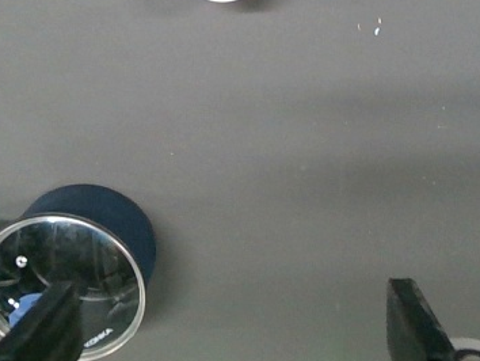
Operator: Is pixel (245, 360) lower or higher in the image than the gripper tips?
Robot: Lower
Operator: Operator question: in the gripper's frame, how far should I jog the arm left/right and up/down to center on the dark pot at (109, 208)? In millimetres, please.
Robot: Left: 159 millimetres; down: 70 millimetres
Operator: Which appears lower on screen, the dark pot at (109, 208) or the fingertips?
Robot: The fingertips
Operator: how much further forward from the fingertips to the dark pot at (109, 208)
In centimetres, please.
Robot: Approx. 38.5 centimetres
